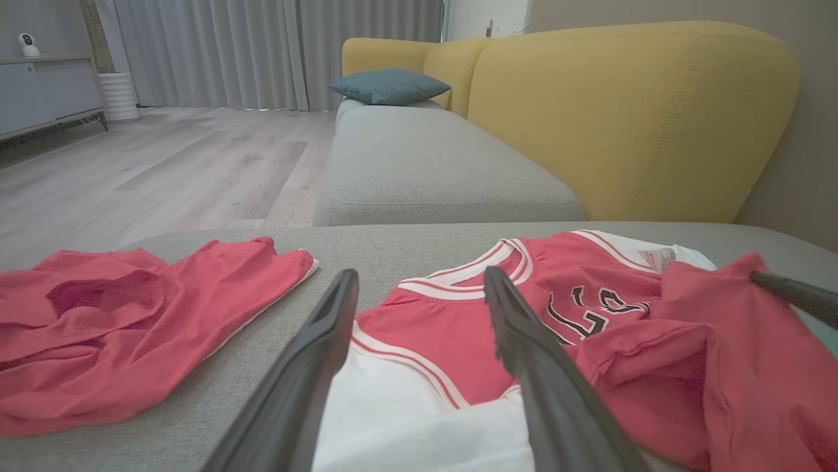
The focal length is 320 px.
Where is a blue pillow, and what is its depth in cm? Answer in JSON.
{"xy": [389, 86], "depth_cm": 153.5}
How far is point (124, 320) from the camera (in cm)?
22.6
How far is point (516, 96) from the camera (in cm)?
104.5
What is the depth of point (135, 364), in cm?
18.9
